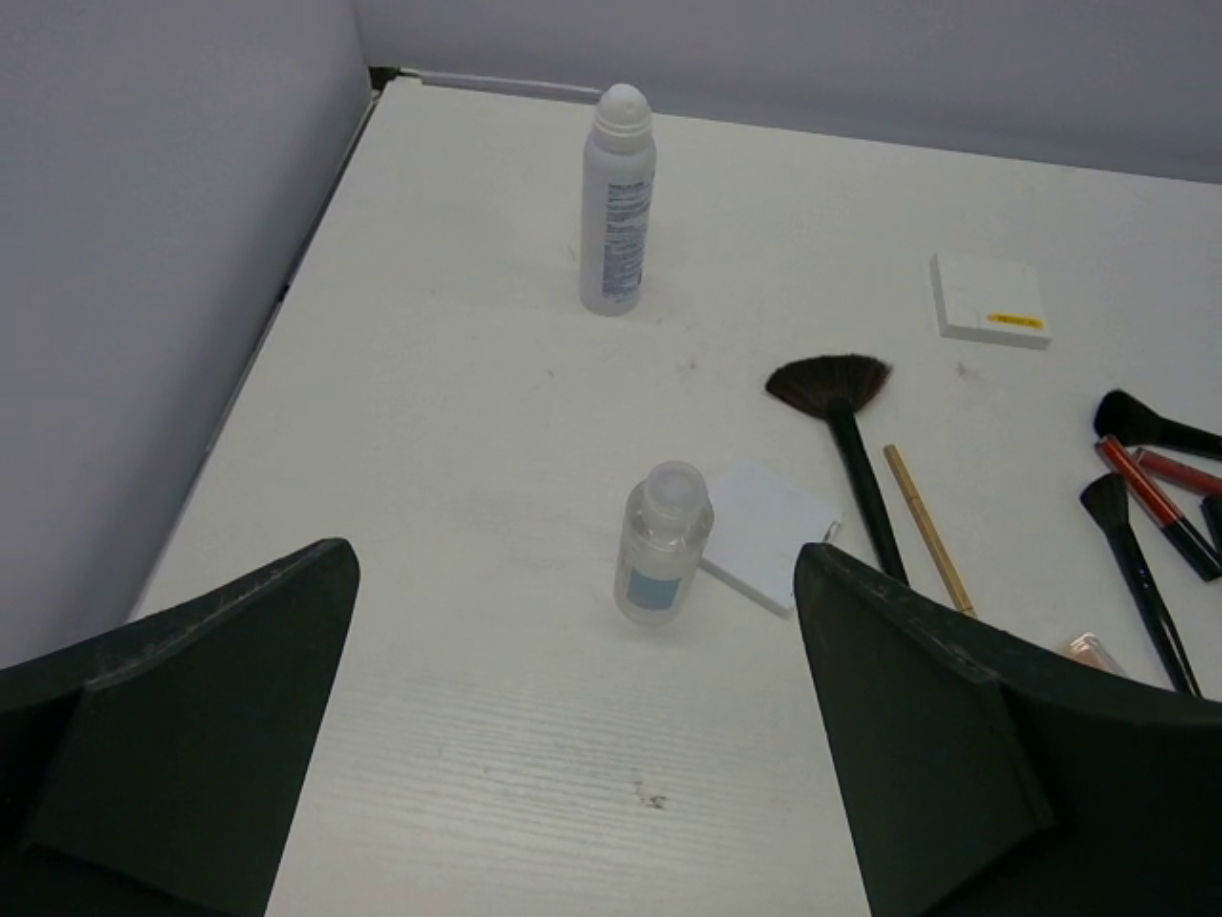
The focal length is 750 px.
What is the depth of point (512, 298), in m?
0.526
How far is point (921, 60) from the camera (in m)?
0.625
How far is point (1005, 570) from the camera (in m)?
0.433
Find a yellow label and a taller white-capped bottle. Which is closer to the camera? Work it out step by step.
Yellow label: at (1018, 321), depth ≈ 52.5 cm
Taller white-capped bottle: at (615, 201), depth ≈ 44.1 cm
Comparison: 44.1 < 52.5
Answer: taller white-capped bottle
